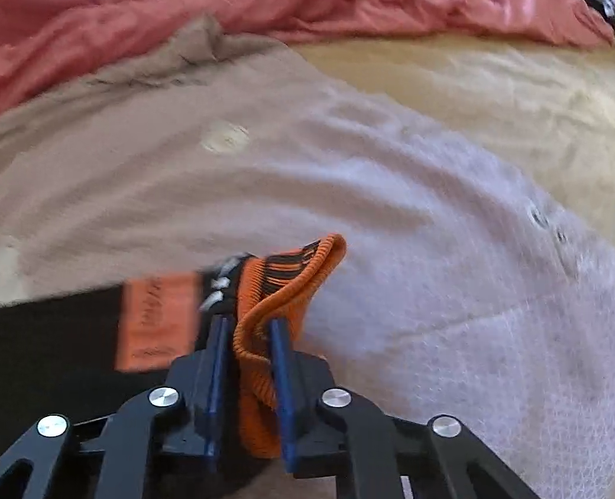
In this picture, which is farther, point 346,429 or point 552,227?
point 552,227

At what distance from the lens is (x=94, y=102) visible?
33.8 cm

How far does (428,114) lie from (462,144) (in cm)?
5.0

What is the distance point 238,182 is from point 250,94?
0.122 meters

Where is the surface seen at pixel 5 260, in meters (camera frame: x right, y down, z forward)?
(-0.225, 0.011, 0.203)

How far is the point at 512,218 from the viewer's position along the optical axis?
6.92 inches

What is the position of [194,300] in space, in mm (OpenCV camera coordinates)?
(-55, 26, 172)

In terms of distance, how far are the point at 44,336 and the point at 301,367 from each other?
161 mm

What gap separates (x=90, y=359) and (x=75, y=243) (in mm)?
93

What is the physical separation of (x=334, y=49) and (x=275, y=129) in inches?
7.13

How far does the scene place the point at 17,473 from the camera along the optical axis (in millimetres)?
44

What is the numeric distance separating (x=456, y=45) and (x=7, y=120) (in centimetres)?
55.3

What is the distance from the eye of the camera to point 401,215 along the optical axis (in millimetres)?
191

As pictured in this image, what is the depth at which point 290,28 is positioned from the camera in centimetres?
38.9

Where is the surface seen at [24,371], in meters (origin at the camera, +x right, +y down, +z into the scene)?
(-0.151, 0.070, 0.146)

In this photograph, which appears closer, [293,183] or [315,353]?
[315,353]

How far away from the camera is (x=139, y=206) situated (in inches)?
8.69

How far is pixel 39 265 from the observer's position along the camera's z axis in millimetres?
197

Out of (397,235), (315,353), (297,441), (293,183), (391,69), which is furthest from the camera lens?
(391,69)

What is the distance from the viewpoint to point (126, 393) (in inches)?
5.62

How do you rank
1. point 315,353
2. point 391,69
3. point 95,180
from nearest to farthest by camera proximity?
point 315,353 → point 95,180 → point 391,69

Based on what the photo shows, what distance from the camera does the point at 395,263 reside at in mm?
176

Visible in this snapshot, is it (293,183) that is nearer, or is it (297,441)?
(297,441)
